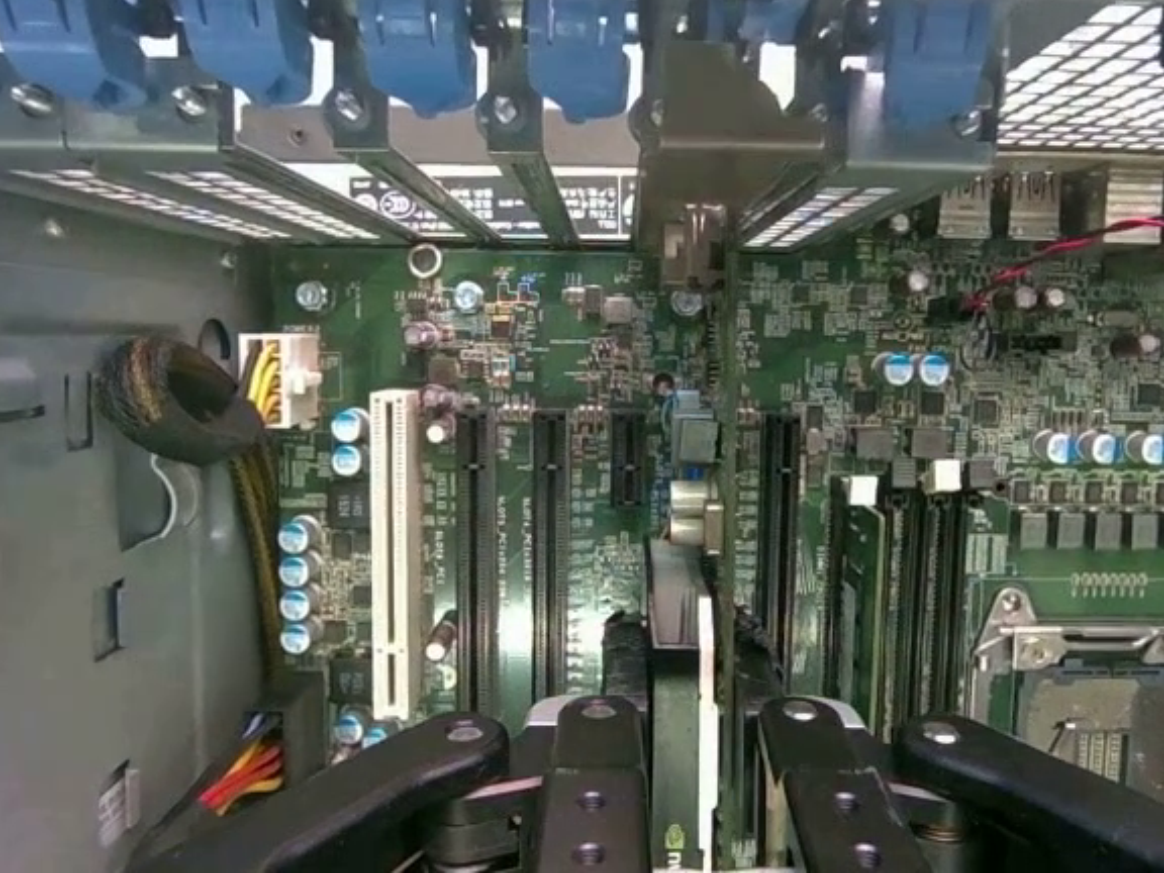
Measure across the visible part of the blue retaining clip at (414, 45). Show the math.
Real size ≈ 1.2 cm
Edge pixels: (364, 54), (470, 37)
Size in the image = √((470 − 364)² + (54 − 37)²) = 107 px
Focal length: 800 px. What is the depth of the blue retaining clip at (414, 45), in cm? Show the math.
Distance from the camera = focal length × real size ÷ size in the image = 800 × 1.2 ÷ 107 = 9.0 cm
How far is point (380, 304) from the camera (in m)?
0.211
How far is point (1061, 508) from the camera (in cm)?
22.0
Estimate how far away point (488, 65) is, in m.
0.101
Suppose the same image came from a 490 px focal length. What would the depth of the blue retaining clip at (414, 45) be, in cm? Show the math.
Distance from the camera = focal length × real size ÷ size in the image = 490 × 1.2 ÷ 107 = 5.5 cm
